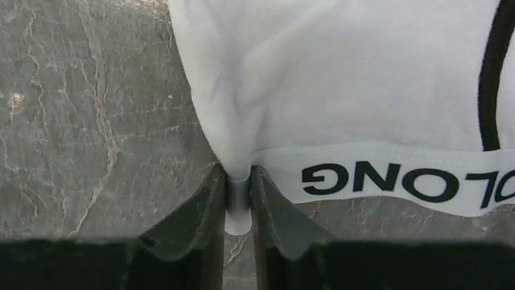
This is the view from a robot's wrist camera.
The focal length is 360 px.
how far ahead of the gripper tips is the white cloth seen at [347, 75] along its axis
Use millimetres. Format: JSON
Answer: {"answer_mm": 17}
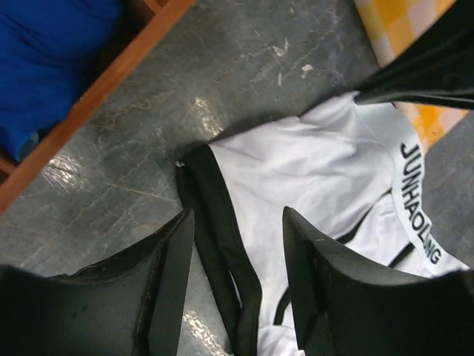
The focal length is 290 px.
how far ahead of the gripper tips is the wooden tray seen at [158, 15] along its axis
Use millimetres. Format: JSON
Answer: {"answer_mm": 42}
